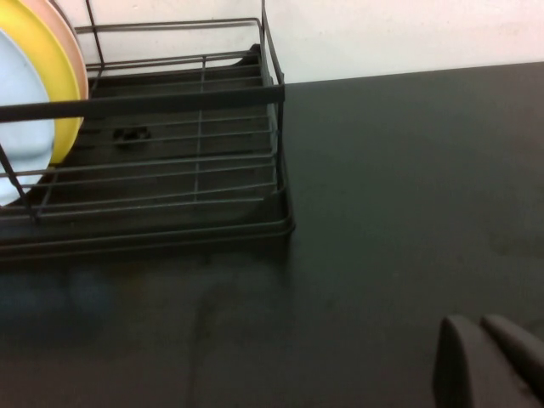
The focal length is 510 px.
If you stretched a string from the rack @ (280, 153) straight to the spot at (188, 366), how long would it be?
(A) 3.9 in
(B) 7.5 in
Answer: (B)
Tell me the distance between the camera and the spot at (509, 292).
(A) 7.0 in
(B) 3.4 in
(C) 14.5 in
Answer: (C)
Depth reading at the rack @ (280, 153)?
(A) 17.1 in
(B) 28.1 in
(C) 10.4 in
Answer: (A)
How far into the scene is the spot at (437, 34), counting from the camera?
(A) 14.5 in
(B) 49.9 in
(C) 92.4 in
(D) 26.9 in
Answer: (D)
What is the depth value of the spot at (401, 213)?
(A) 27.3 in
(B) 17.3 in
Answer: (B)
Range to the spot at (188, 366)?
(A) 35.2 in
(B) 21.4 in
(C) 13.0 in
(D) 57.9 in
Answer: (C)
